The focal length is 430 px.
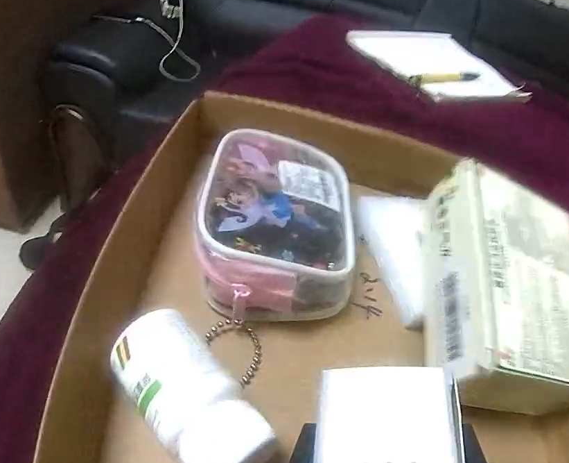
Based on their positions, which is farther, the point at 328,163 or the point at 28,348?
the point at 328,163

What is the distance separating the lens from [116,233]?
0.16m

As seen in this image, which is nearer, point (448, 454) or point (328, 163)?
point (448, 454)

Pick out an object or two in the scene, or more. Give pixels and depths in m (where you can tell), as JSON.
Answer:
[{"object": "shallow cardboard tray", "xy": [64, 343]}, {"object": "white plastic bottle", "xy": [188, 402], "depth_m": 0.115}, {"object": "small white box", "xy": [387, 443], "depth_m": 0.087}]

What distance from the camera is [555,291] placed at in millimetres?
155

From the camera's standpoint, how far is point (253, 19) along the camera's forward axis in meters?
1.29

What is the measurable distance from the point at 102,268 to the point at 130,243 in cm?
2.5

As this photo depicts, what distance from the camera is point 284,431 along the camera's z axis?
145 millimetres

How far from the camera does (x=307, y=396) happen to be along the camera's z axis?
15.7 cm

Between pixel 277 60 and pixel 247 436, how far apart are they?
1.211ft

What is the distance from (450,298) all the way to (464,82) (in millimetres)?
404

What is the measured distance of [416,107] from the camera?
392mm

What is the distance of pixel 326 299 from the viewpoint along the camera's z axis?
0.17 meters

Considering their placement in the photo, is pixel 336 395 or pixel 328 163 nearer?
pixel 336 395

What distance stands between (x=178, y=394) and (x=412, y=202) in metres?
0.17

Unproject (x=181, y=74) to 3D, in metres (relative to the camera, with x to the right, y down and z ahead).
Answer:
(-0.322, -0.473, 1.197)

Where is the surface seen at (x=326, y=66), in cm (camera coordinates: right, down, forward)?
(3.5, -17.3, 42.0)

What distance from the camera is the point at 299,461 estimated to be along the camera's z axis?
9.2 centimetres
